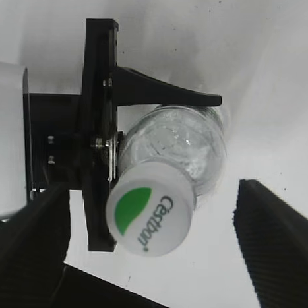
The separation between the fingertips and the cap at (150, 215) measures 1.0 cm.
